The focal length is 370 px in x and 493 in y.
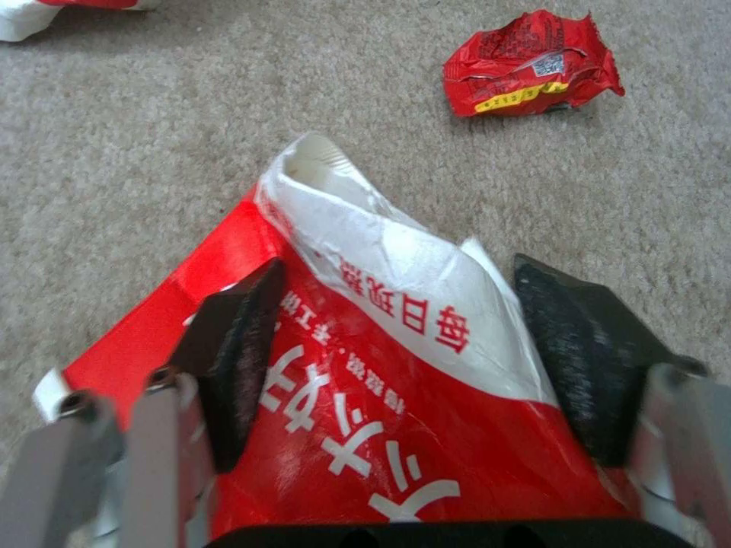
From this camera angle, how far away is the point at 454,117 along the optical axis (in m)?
0.189

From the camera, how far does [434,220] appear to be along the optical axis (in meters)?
0.171

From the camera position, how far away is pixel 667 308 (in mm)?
168

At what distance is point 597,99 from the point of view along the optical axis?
0.672 ft

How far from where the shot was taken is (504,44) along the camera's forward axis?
198 millimetres

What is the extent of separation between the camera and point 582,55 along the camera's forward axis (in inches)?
7.53

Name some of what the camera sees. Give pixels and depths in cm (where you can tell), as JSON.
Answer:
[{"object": "small red wrapper", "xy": [533, 65], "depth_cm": 19.4}, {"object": "crumpled red-and-white wrapper", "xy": [365, 304]}]

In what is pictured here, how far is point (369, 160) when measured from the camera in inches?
6.97

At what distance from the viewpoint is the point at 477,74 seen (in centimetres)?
19.3
